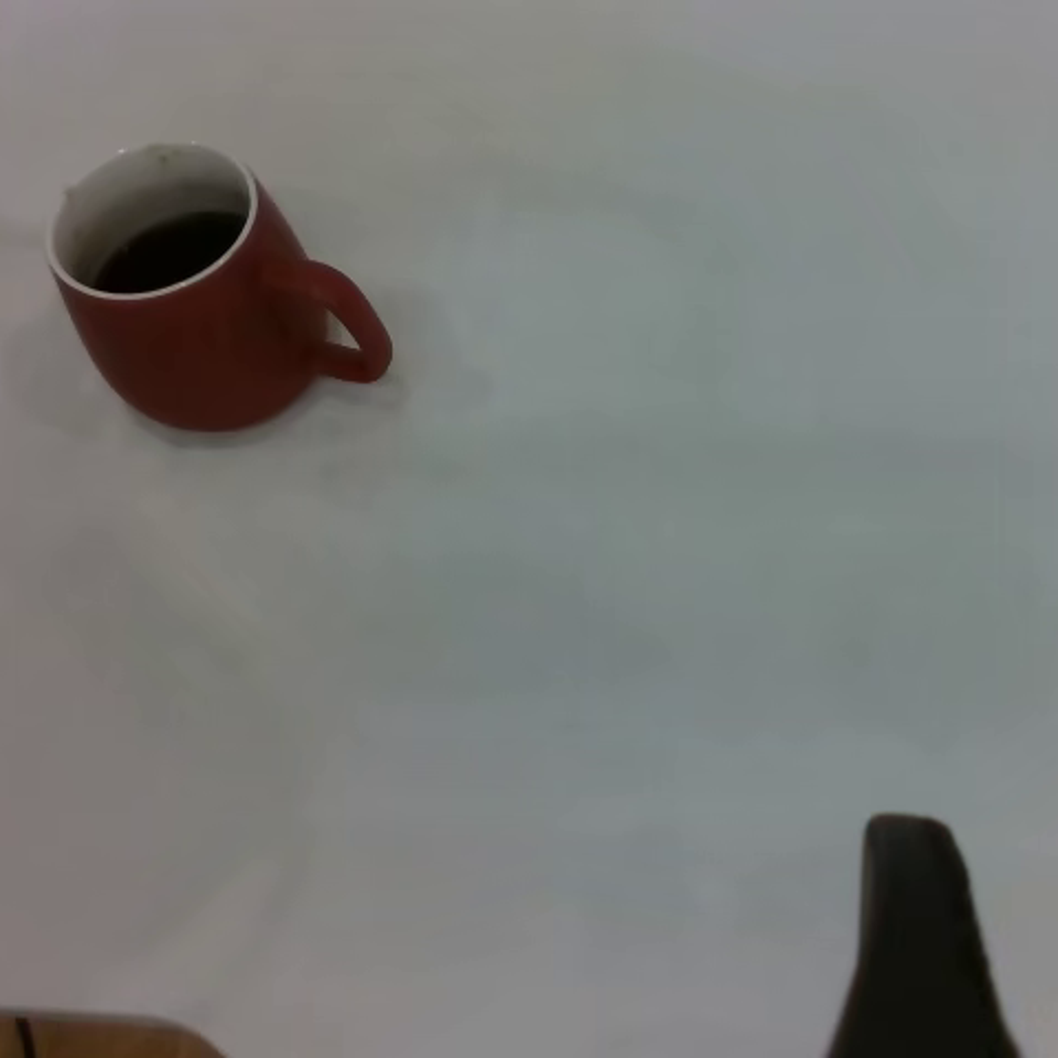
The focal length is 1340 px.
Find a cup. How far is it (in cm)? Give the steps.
Pixel: (199, 329)
Opposite edges: (101, 375), (292, 232)
Apparent size = √((292 - 101)² + (375 - 232)²) = 239 px
Actual size ≈ 9.5 cm
Distance = focal length × actual size / apparent size = 1340 × 9.5 / 239 = 53.3 cm
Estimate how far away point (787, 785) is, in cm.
49.0
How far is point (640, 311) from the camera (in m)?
0.599
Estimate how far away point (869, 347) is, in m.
0.588
